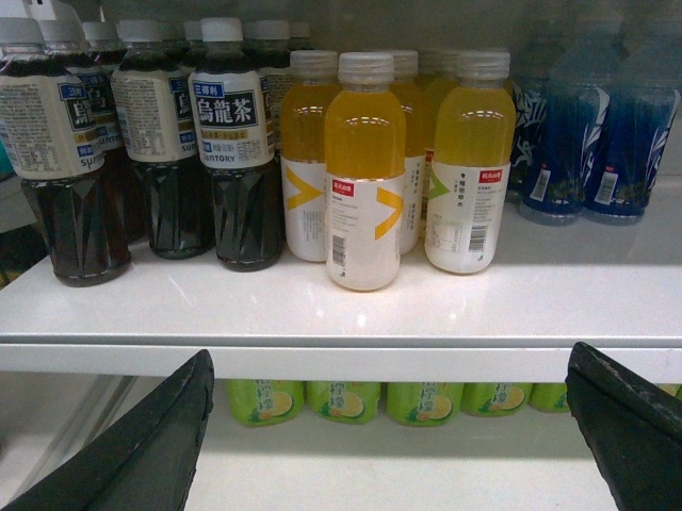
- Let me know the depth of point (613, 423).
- In camera coordinates, point (613, 423) has a depth of 8.2 centimeters.
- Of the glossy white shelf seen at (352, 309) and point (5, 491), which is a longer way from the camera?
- Looking at the glossy white shelf seen at (352, 309) and point (5, 491), the one further back is point (5, 491).
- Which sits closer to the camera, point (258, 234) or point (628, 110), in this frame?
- In this photo, of point (258, 234) and point (628, 110), the one closer to the camera is point (258, 234).
